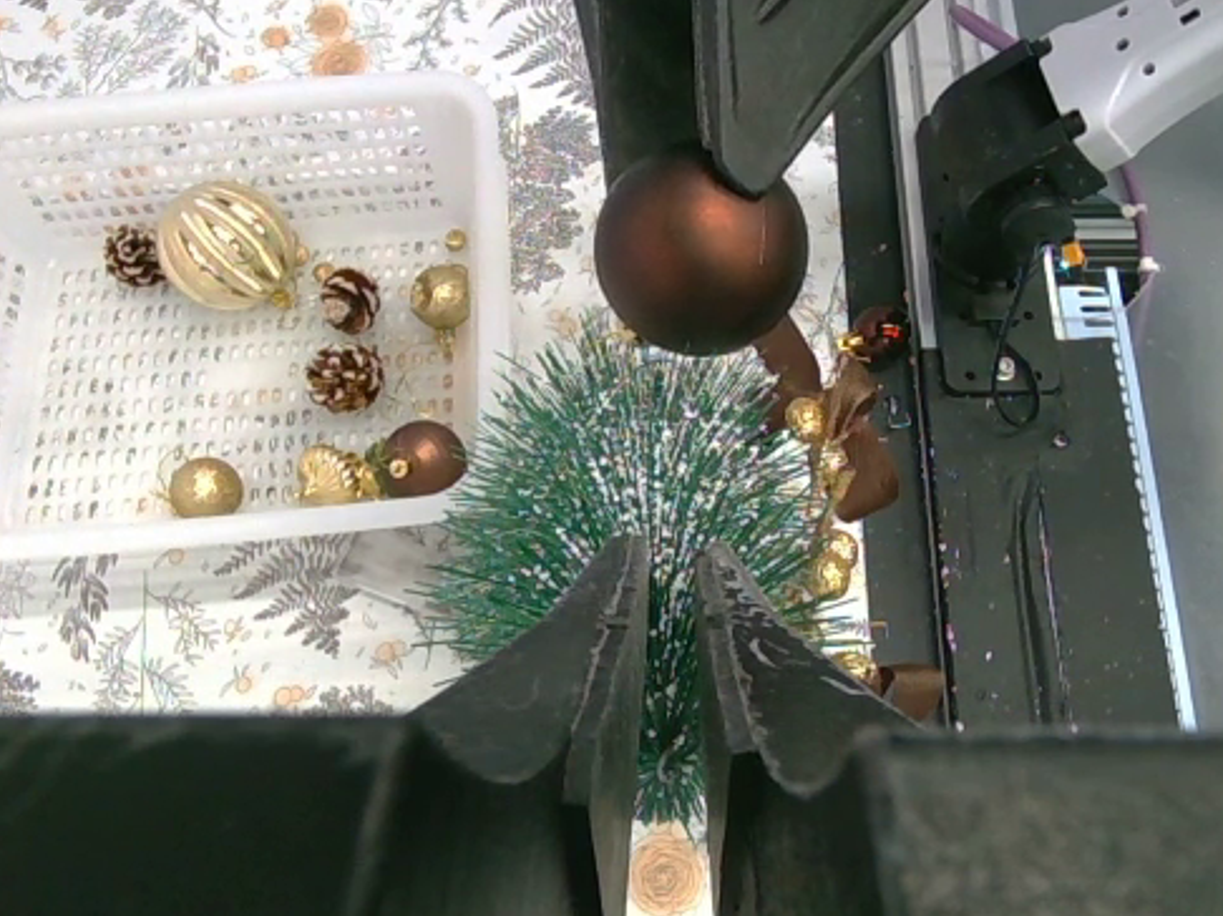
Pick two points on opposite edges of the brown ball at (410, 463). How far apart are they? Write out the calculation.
Physical size ~ 4.9 cm
Edge pixels: (378, 477), (461, 442)
Size in pixels = sqrt((461 - 378)**2 + (477 - 442)**2) = 90 px
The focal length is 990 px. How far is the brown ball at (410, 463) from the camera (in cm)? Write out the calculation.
Distance from the camera = focal length * physical size / size in pixels = 990 * 4.9 / 90 = 53.9 cm
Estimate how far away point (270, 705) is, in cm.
53.6
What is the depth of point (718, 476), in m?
0.196
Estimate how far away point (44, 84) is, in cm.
68.6
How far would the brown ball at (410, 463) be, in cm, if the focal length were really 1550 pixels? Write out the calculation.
Distance from the camera = focal length * physical size / size in pixels = 1550 * 4.9 / 90 = 84.4 cm
